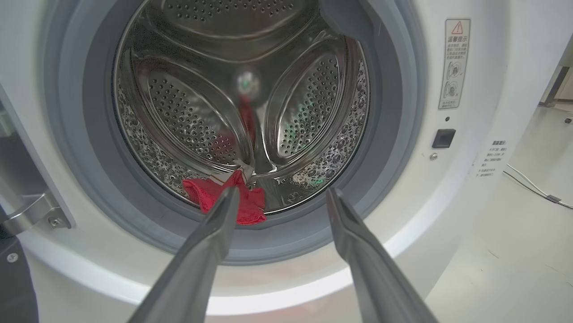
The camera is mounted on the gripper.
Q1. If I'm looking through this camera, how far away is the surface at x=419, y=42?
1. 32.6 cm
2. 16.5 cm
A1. 2

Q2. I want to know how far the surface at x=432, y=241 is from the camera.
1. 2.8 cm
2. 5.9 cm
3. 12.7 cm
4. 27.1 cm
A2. 4

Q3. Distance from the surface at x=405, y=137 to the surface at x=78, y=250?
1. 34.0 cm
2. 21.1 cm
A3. 1

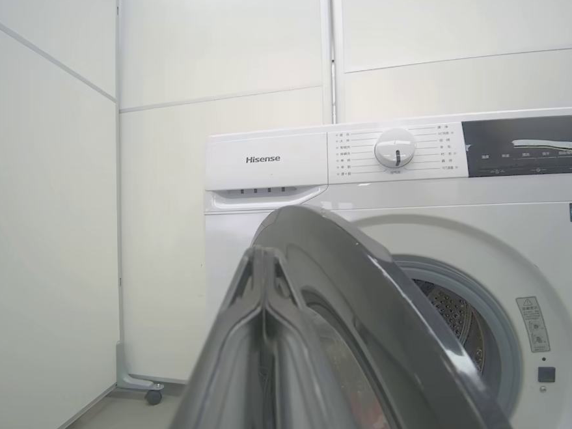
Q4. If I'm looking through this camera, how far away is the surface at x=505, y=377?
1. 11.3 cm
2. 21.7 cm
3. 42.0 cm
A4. 3

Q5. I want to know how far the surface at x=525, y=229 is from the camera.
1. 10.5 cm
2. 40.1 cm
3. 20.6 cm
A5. 2

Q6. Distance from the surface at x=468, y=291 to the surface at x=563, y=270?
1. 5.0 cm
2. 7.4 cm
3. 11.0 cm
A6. 3

